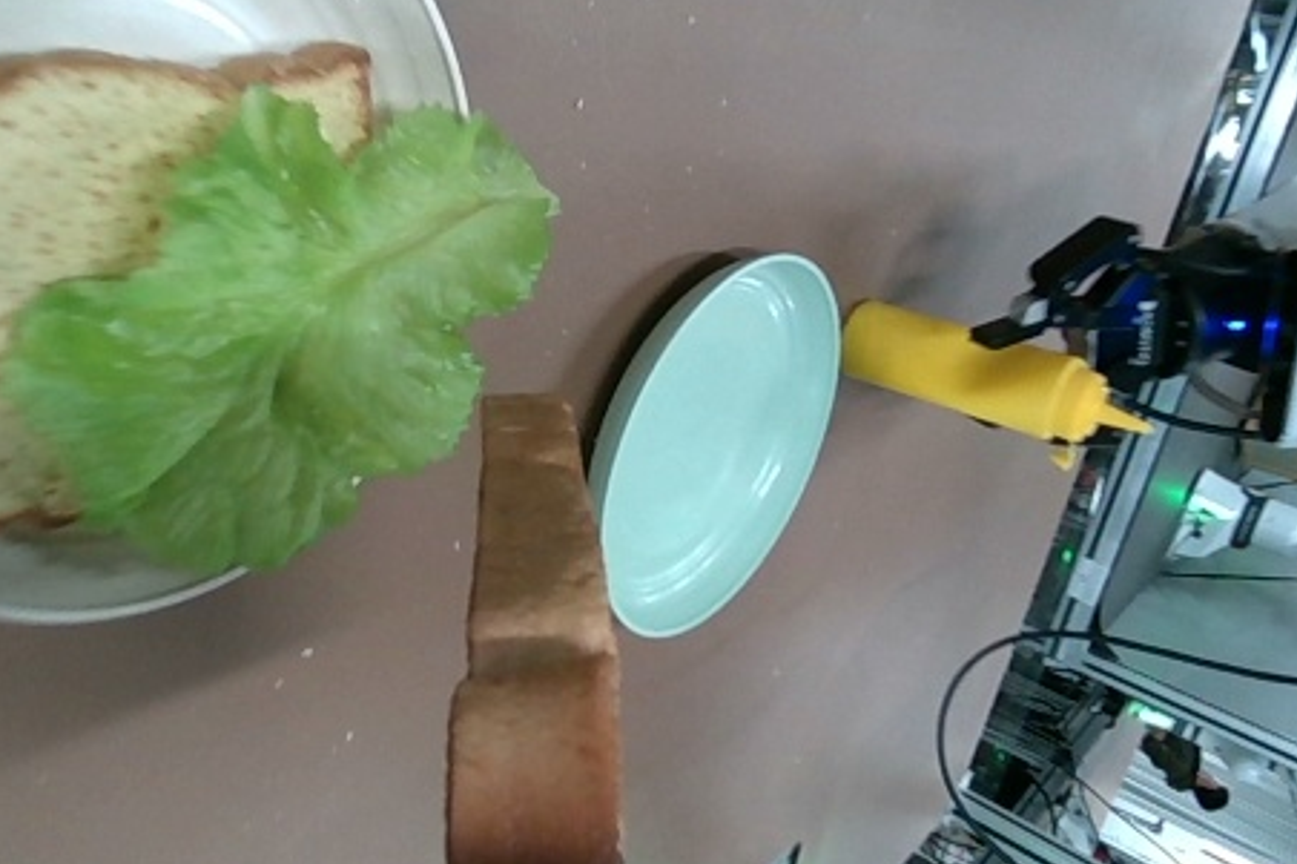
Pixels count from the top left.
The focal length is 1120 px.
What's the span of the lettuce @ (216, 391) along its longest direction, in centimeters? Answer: 16.2 centimeters.
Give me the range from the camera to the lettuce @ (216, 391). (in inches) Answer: 11.4 inches.
